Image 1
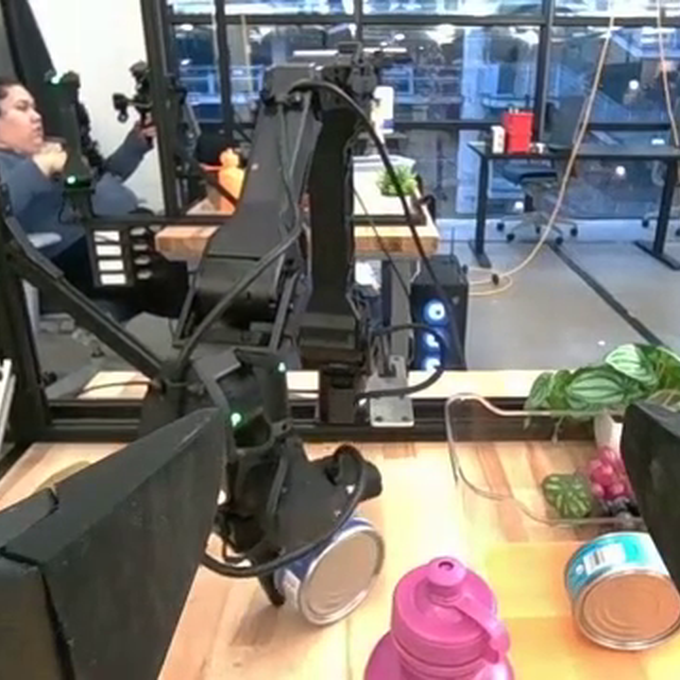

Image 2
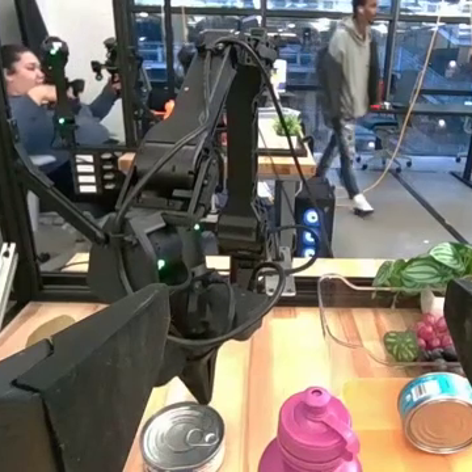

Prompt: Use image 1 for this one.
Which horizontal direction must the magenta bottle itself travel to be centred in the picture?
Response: left

